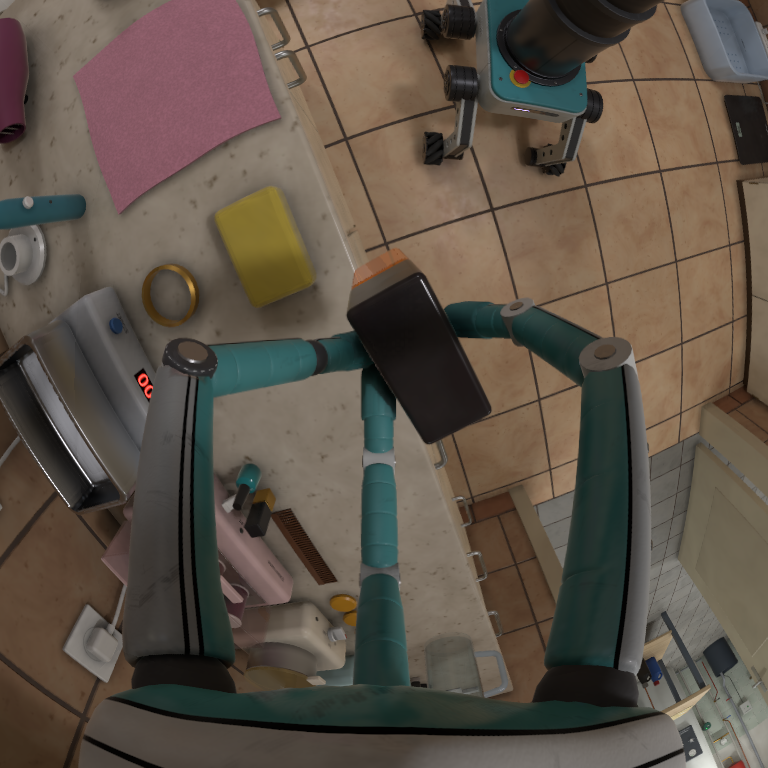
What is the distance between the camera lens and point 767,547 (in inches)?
38.09

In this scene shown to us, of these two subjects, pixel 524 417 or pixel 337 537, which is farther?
pixel 524 417

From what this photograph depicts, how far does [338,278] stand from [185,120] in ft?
0.75

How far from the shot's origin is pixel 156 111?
0.28 m

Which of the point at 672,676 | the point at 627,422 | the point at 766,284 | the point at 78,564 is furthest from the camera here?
the point at 672,676

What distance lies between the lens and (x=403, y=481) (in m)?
0.47

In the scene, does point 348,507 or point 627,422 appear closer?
point 627,422

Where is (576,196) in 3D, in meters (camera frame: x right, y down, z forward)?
(0.617, -0.601, 1.061)

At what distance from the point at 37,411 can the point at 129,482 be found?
0.513 ft

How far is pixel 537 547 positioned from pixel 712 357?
3.733ft

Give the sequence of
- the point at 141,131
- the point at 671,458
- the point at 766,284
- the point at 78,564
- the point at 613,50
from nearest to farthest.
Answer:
the point at 141,131
the point at 78,564
the point at 613,50
the point at 766,284
the point at 671,458

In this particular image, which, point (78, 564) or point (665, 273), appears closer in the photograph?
point (78, 564)

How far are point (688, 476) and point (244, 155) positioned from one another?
2227mm

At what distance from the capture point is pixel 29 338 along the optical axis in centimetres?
26.1

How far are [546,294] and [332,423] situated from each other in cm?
102.3

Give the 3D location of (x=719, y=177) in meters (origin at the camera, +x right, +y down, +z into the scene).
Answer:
(1.311, -0.807, 0.989)

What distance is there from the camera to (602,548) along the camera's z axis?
1.93 inches

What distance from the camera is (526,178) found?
3.420 feet

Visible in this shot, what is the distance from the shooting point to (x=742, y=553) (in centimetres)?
115.3

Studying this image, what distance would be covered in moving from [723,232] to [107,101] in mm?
1867

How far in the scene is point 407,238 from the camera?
112.0cm

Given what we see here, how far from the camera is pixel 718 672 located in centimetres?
251.4

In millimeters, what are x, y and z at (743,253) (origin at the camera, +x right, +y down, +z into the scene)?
(1523, -553, 1109)
